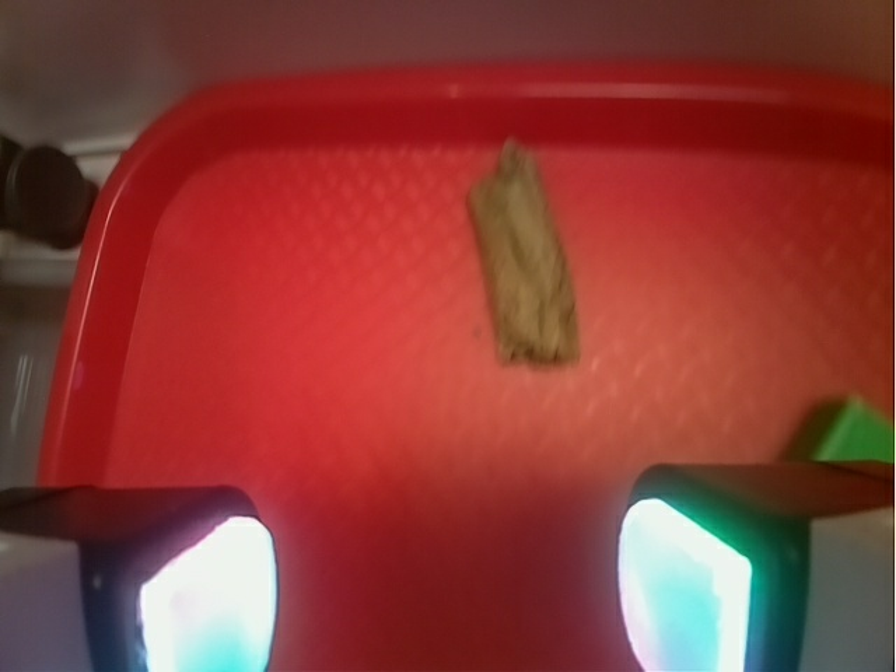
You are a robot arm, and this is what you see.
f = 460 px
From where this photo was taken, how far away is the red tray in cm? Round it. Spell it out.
fifteen centimetres
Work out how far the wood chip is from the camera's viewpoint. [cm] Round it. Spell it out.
thirteen centimetres
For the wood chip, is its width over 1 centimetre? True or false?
true
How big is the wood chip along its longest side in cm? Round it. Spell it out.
seven centimetres
